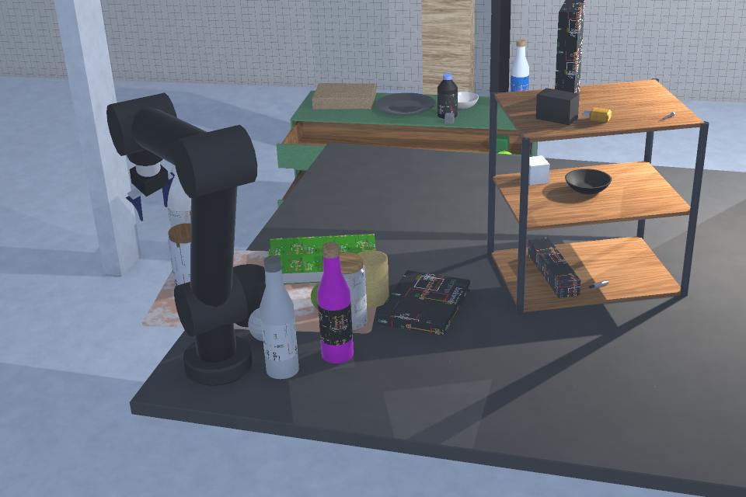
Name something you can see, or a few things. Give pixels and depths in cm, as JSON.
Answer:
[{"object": "bowl", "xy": [587, 181], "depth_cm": 213.2}]

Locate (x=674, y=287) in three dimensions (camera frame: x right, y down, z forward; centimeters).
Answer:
(60.7, 7.9, 211.4)

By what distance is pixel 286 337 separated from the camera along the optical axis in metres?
1.861

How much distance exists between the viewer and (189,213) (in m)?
2.185

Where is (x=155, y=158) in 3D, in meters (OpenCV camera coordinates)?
(-0.397, -0.164, 1.910)

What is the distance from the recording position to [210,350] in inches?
74.04

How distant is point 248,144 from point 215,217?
0.462 ft

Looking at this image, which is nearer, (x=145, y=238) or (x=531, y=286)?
(x=531, y=286)

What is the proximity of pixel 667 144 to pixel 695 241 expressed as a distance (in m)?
2.174

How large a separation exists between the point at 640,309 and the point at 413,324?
0.451 metres

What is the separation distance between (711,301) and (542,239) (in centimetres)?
36.9

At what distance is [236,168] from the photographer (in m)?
1.605

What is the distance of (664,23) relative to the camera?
465.4 centimetres

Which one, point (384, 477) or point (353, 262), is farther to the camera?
point (384, 477)

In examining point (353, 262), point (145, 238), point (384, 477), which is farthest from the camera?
point (145, 238)

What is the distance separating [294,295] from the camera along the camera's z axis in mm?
2156

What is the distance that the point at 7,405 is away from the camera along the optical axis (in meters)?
2.930

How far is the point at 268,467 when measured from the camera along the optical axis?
2661mm
